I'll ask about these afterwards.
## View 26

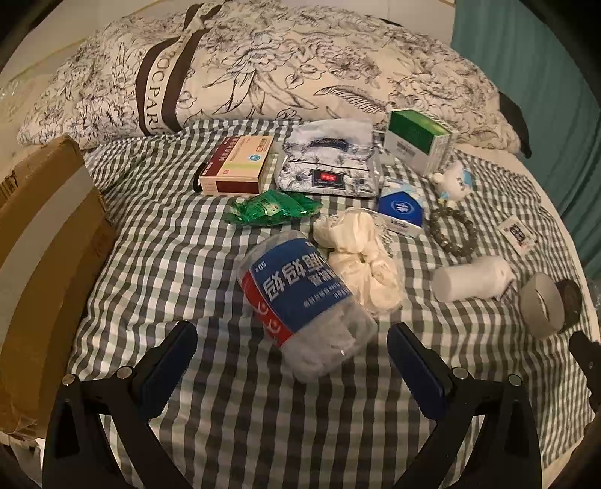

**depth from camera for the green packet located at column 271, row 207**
204 mm

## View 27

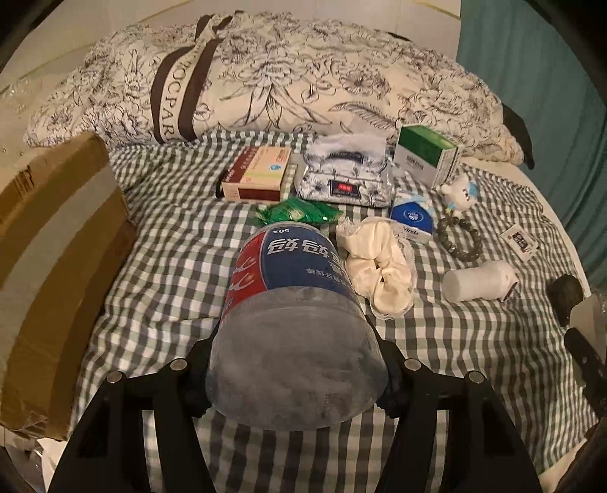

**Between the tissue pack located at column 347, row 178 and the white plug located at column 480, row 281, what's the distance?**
194 mm

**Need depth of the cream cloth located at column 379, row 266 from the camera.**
190 mm

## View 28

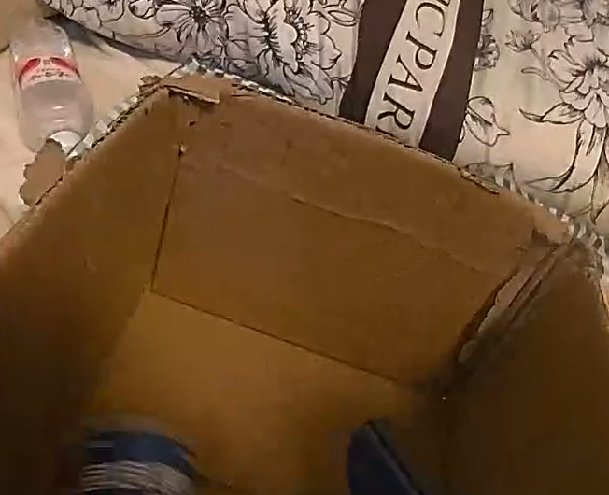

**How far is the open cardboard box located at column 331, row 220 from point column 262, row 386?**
102 mm

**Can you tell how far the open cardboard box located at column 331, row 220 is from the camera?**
282 mm

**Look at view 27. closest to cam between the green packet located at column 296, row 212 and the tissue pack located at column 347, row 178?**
the green packet

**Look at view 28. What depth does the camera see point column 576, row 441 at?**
208 mm

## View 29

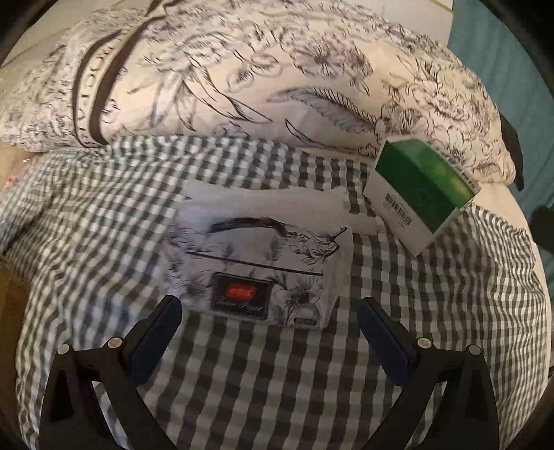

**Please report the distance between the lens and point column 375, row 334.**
81 mm

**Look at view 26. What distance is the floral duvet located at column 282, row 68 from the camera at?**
311 mm

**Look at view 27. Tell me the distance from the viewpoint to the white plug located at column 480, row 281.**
177 mm

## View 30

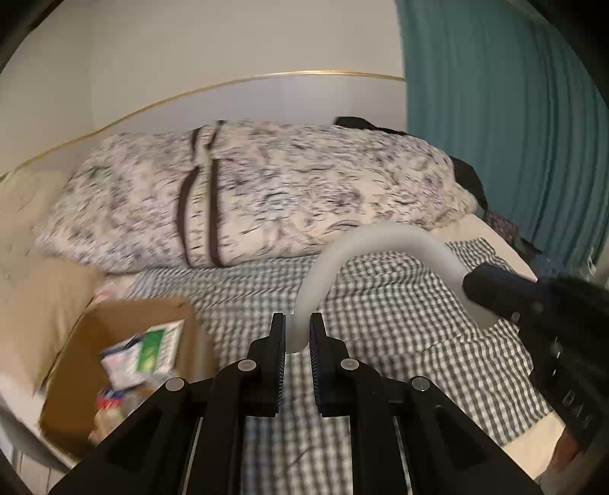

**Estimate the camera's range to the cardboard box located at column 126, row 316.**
299 mm

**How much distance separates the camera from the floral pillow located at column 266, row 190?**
587 mm

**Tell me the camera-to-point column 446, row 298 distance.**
423 mm

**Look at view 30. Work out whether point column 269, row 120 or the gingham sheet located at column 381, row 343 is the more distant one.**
point column 269, row 120

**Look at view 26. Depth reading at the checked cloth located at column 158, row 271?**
195 mm

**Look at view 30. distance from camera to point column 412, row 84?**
935 mm

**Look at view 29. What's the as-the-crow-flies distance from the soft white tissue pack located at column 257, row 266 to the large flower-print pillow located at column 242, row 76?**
215 mm

